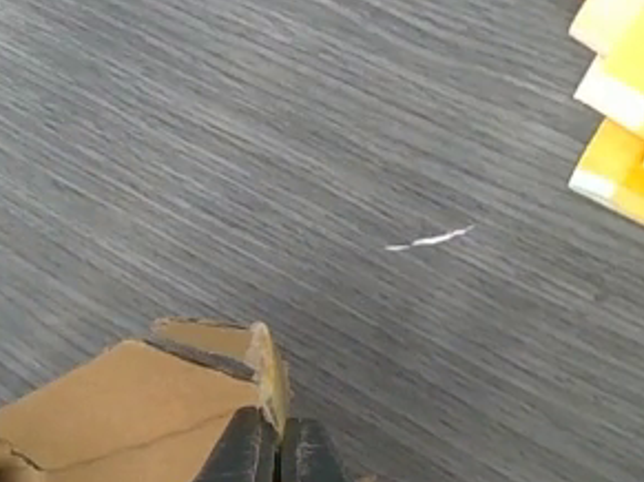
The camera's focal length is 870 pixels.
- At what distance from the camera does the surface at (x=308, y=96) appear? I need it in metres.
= 0.252
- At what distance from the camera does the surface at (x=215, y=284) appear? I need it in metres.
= 0.249
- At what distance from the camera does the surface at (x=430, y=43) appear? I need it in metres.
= 0.245
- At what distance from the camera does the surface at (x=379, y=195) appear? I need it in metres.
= 0.241
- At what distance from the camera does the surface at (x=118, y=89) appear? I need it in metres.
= 0.270
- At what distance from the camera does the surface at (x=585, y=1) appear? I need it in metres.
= 0.236
